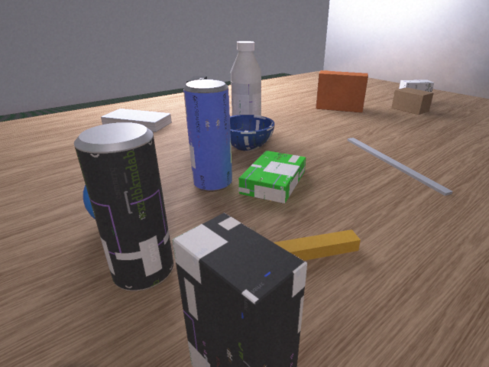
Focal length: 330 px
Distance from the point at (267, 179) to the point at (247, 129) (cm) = 20.6
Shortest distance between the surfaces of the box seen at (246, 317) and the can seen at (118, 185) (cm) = 7.8
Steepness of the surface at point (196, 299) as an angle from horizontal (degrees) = 90
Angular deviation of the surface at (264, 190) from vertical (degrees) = 0
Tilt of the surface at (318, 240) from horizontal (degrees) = 0
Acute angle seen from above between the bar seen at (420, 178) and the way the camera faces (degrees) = 20
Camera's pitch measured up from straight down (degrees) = 61
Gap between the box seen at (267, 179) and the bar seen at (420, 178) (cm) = 13.6
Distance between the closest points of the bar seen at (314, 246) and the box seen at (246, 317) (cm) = 7.7
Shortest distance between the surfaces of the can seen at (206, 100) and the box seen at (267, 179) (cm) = 1.9
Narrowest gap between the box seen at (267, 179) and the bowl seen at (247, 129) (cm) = 3.7
